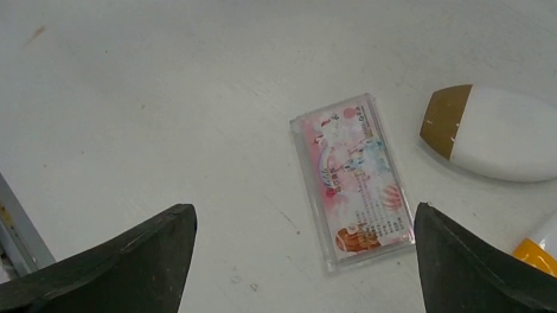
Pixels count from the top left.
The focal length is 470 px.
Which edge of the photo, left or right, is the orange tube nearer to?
right
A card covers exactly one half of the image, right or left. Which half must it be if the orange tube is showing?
left
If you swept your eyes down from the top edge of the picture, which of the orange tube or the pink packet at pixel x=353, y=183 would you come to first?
the pink packet
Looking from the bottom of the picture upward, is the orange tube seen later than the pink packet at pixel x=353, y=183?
no
